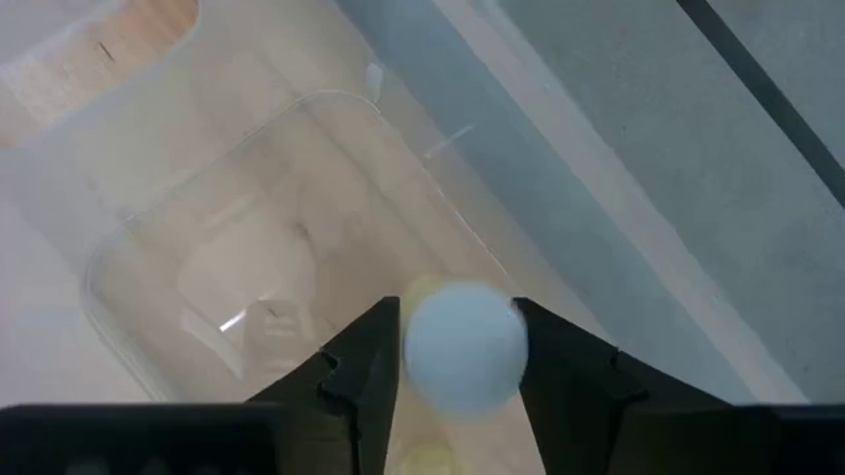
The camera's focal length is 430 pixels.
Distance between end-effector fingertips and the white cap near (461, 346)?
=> 2.1 centimeters
